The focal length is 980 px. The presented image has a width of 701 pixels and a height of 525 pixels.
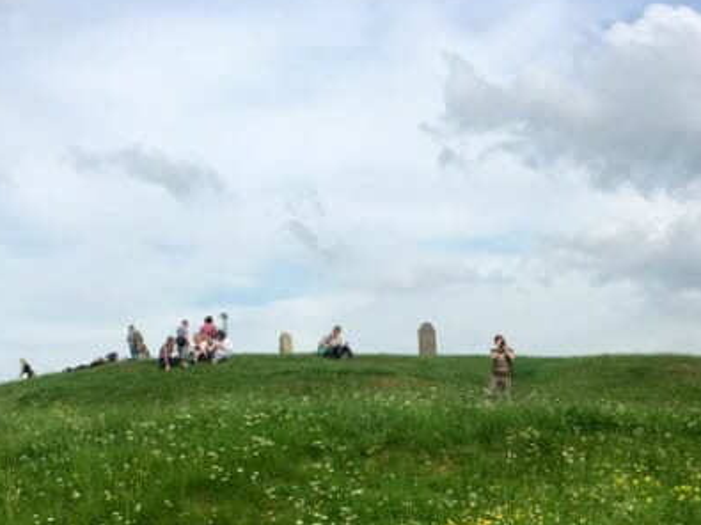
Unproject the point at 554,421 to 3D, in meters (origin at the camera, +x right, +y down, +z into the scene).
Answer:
(3.81, 2.97, 18.16)

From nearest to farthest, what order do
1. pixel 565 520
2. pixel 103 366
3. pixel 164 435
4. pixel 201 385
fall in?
pixel 565 520 → pixel 164 435 → pixel 201 385 → pixel 103 366

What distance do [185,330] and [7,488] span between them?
26.6m

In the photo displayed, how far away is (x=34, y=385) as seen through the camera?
41.8 metres

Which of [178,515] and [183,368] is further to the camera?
[183,368]

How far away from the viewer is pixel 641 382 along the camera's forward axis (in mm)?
36164

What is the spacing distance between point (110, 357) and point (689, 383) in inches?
1071

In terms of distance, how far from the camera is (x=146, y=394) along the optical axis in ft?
118

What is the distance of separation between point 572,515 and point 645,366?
87.6 feet

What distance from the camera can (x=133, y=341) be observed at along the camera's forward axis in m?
48.4

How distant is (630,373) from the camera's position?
37639 millimetres

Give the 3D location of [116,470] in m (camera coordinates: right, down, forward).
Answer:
(-3.69, 3.29, 15.54)

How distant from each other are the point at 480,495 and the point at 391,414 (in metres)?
3.88

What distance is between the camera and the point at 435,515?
13525mm

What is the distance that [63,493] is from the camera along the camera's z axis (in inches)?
597

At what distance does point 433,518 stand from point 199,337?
2992 cm

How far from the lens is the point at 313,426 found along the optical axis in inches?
681

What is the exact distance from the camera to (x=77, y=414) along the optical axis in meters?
22.3

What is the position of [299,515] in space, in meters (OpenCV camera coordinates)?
(-0.71, 3.50, 13.55)

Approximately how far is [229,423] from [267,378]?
19542 millimetres

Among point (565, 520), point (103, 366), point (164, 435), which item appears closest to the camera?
point (565, 520)

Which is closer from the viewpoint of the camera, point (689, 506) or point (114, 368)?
point (689, 506)

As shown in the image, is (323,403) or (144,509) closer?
(144,509)
